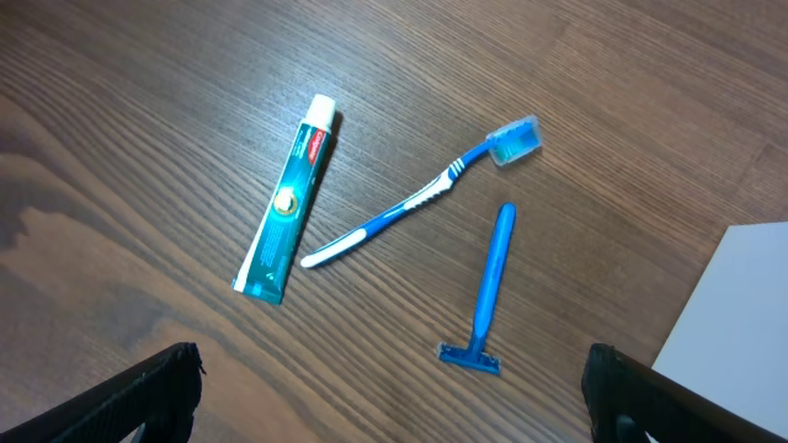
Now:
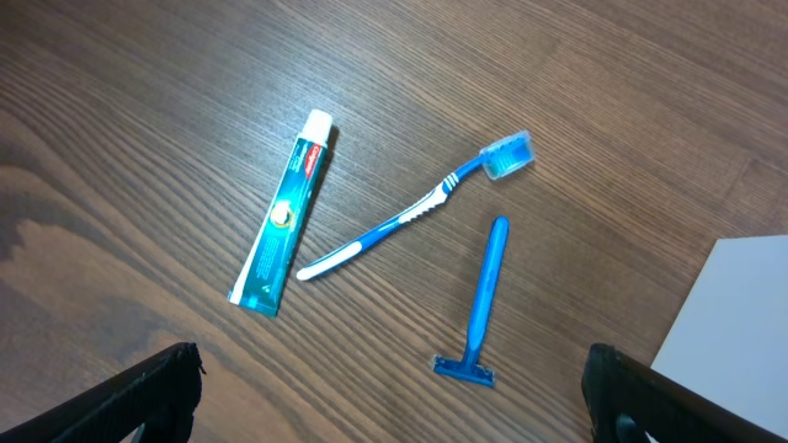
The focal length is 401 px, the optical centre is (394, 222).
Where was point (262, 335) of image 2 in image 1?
[267, 322]
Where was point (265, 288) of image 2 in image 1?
[269, 276]
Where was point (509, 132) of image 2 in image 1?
[516, 117]
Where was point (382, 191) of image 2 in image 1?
[387, 177]
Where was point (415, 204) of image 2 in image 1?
[420, 191]
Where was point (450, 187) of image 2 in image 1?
[455, 173]
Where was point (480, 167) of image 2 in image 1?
[487, 153]
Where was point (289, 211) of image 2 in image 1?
[293, 197]
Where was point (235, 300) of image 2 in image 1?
[239, 288]
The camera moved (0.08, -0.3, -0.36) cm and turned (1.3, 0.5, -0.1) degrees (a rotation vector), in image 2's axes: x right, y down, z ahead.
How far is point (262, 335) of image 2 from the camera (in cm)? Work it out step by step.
In image 1: (267, 322)
Lens distortion: small
Without the rotation = (267, 322) rotated by (-1.3, -0.5, 0.1) degrees = (262, 332)
Parallax in y = 332 - 335 = -3 px, too small to triangulate
Depth: about 27.7 cm
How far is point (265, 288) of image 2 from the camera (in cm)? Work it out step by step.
In image 1: (269, 276)
Lens distortion: small
Without the rotation = (269, 276) rotated by (-1.3, -0.5, 0.1) degrees = (265, 285)
Parallax in y = 285 - 288 = -3 px, too small to triangulate
Depth: about 27.3 cm
